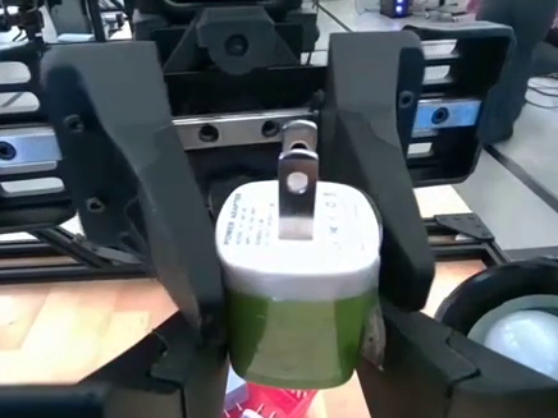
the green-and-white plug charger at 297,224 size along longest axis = 5.3 centimetres
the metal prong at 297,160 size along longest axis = 1.5 centimetres
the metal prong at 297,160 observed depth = 6.8 centimetres
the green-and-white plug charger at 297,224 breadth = 2.7 centimetres
